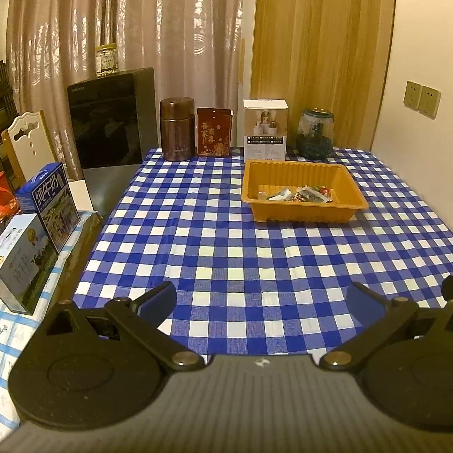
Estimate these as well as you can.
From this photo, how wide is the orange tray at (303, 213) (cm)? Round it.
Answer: 28 centimetres.
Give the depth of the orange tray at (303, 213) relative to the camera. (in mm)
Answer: 558 millimetres.
